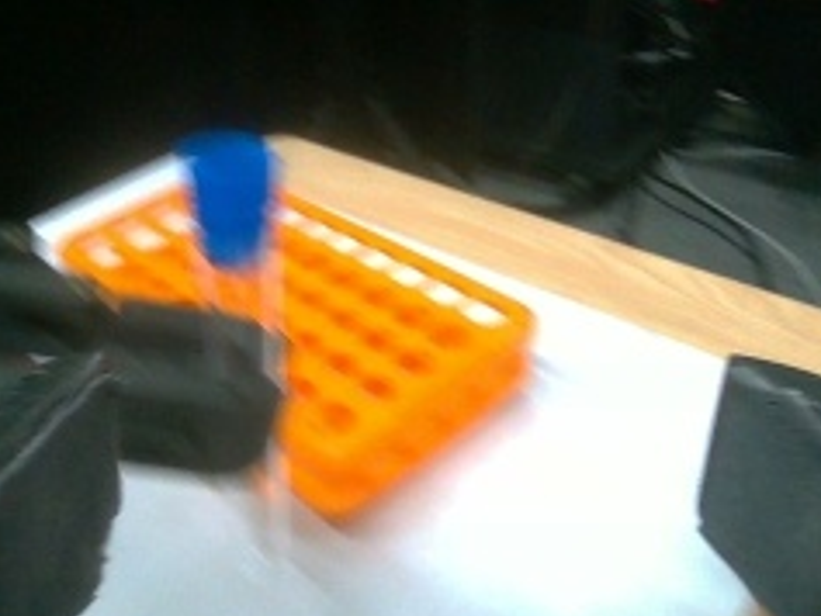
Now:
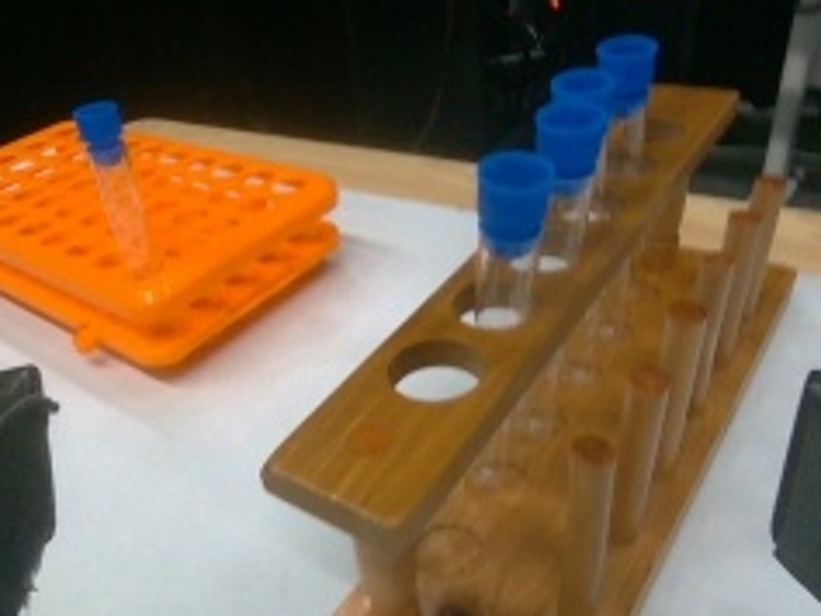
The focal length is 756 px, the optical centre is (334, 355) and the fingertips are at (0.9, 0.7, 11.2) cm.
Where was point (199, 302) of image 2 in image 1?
[391, 450]
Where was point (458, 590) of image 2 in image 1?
out of view
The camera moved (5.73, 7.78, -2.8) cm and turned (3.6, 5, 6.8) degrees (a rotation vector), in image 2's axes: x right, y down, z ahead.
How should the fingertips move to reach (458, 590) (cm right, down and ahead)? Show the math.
Match in image 1: out of view, so can't triangulate
Depth ≈ 20.8 cm
Right of the camera = (x - centre x) · depth / focal length = (458 - 334) · 20.8 / 756 = 3.4 cm
Down from the camera = (y - centre y) · depth / focal length = (590 - 355) · 20.8 / 756 = 6.5 cm
From the fingertips = (right, down, depth) - fingertips = (3.4, 6.5, 20.8) - (0.9, 0.7, 11.2) = (2.5, 5.8, 9.6) cm
Would closing now pinch that exact spot? no
